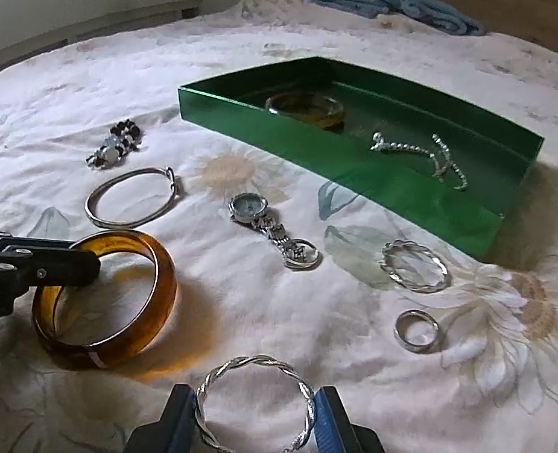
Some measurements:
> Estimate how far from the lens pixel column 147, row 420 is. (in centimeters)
11.3
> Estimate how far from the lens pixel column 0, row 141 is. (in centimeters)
37.4
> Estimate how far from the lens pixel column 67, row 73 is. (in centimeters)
63.4
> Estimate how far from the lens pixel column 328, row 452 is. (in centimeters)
8.6
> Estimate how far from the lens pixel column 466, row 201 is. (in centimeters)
18.9
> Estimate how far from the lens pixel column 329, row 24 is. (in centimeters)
125.4
